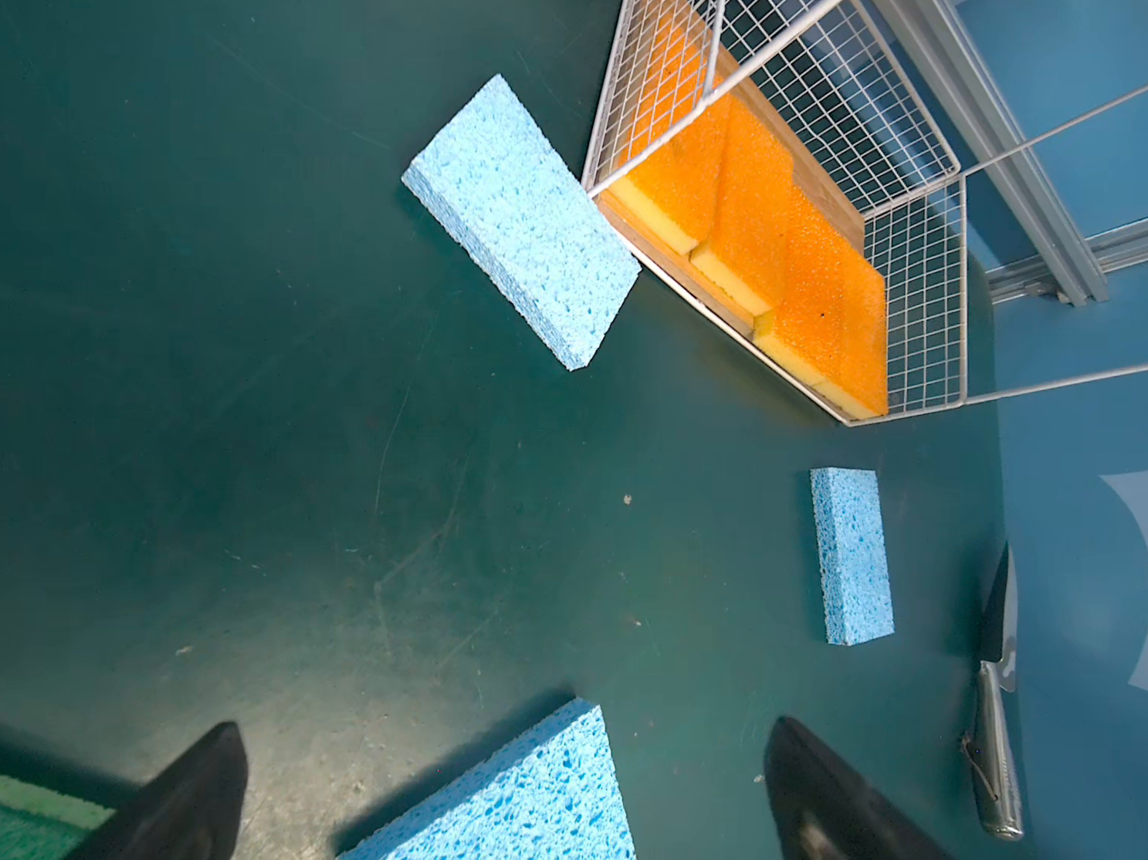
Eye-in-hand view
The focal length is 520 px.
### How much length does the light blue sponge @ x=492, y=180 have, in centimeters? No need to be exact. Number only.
11

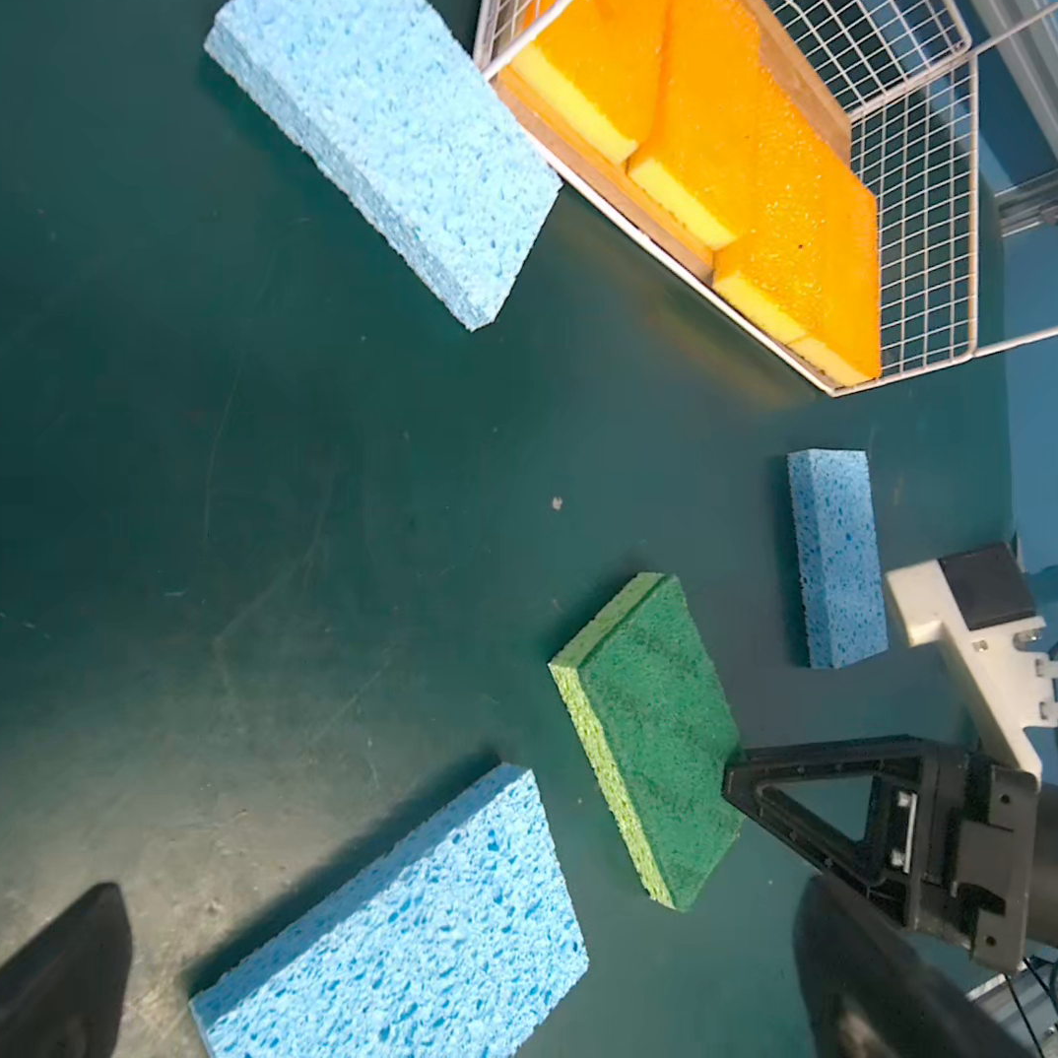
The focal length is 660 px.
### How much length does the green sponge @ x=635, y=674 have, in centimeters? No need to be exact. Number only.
12

